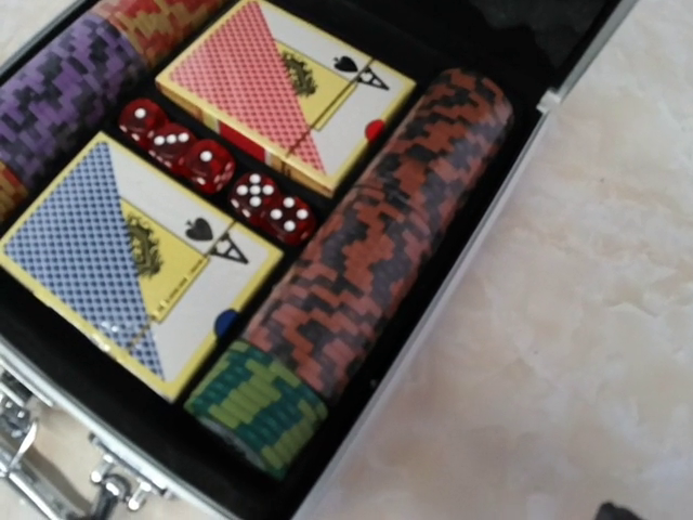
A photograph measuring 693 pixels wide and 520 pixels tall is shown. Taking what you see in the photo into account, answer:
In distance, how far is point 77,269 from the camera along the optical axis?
0.608ft

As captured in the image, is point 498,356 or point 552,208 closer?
point 498,356

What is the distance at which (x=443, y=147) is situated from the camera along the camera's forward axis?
0.196 metres

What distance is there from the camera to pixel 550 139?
26.0 cm

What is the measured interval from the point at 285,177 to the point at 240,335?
0.071 m

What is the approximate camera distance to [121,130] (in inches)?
8.55

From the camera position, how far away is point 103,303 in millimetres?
182

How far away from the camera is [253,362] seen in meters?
0.164

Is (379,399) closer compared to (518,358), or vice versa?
(379,399)

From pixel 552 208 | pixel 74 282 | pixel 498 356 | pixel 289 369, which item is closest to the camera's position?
pixel 289 369

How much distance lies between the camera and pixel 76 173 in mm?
198

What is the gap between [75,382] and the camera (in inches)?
6.50

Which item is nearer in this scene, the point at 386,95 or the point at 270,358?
the point at 270,358

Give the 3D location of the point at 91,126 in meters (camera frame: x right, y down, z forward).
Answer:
(-0.101, -0.054, 0.209)

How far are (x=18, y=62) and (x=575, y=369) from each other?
268 millimetres

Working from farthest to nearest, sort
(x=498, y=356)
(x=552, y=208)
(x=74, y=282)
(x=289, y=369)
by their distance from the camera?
1. (x=552, y=208)
2. (x=498, y=356)
3. (x=74, y=282)
4. (x=289, y=369)

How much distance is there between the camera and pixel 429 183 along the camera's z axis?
19.1 cm

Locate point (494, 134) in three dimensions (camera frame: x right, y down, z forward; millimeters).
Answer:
(59, -49, 208)

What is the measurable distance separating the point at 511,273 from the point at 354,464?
103 millimetres

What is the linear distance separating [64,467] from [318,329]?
11.1 cm

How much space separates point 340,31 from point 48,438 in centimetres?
20.6

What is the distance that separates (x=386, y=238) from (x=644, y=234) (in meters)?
0.147

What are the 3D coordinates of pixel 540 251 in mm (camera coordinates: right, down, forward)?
(88, -4, 237)
